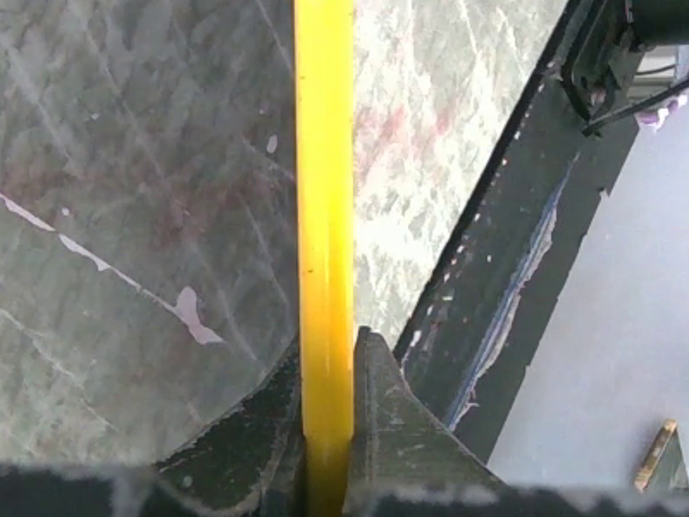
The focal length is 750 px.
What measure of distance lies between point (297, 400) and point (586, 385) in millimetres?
512

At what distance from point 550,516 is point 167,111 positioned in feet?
0.932

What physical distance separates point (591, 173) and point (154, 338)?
34.7 centimetres

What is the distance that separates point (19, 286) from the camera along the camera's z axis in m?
0.267

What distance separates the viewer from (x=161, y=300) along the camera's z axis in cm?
30.7

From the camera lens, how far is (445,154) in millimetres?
417

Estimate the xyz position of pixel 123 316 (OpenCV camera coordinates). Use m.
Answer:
(-0.087, 0.023, 0.297)

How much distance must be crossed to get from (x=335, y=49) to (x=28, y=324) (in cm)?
22.1

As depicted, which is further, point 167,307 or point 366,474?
point 167,307

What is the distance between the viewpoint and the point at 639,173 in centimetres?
58.2

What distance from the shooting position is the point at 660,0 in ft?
1.637

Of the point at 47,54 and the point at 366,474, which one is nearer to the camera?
the point at 366,474

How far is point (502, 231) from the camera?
46.1cm

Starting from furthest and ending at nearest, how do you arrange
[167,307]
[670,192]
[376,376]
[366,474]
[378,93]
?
[670,192] → [378,93] → [167,307] → [376,376] → [366,474]

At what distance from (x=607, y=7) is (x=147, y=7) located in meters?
0.335

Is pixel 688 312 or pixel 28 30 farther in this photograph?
pixel 688 312

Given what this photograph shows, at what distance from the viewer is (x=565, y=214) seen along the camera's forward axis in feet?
1.659

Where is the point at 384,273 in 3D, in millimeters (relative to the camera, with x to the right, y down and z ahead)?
(22, 8, 397)

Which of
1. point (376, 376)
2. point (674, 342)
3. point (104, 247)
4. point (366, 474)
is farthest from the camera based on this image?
point (674, 342)

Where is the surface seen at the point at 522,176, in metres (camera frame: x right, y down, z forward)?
(0.114, -0.052, 0.469)

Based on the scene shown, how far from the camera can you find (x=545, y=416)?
0.531 metres

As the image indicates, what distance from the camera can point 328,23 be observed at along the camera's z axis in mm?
87

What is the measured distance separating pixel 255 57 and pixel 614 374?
42.4cm
